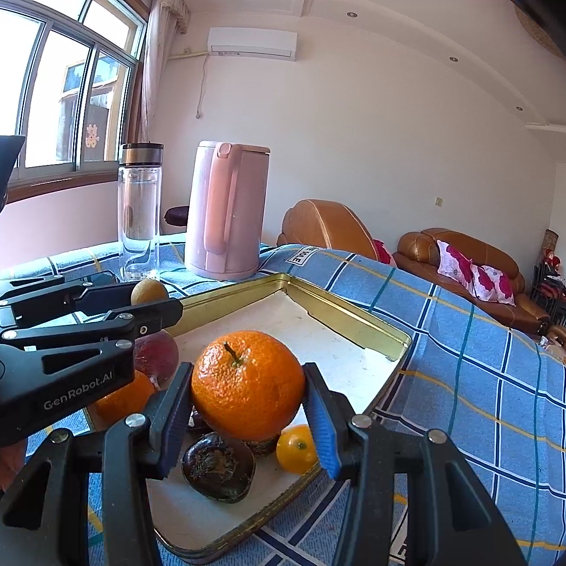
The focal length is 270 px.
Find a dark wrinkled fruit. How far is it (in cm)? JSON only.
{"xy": [217, 464], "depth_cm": 13.2}
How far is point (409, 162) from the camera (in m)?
2.03
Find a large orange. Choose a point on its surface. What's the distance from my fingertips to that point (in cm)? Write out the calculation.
Where the fingertips would meet: pixel (248, 373), depth ≈ 12.9 cm
Large orange: pixel (248, 382), depth ≈ 9.2 cm
Forward = object depth − fingertip depth = 9.2 − 12.9 = -3.7 cm
Right of the fingertips ≈ 0.0 cm
Down from the fingertips ≈ -0.7 cm
Distance = √(forward² + right² + down²) = √((-3.7)² + 0.0² + (-0.7)²) = 3.8 cm
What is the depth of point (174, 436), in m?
0.08
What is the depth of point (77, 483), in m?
0.05
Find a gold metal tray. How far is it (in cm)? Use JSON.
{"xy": [365, 331], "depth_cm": 29.3}
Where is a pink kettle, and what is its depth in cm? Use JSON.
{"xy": [229, 181], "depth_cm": 33.3}
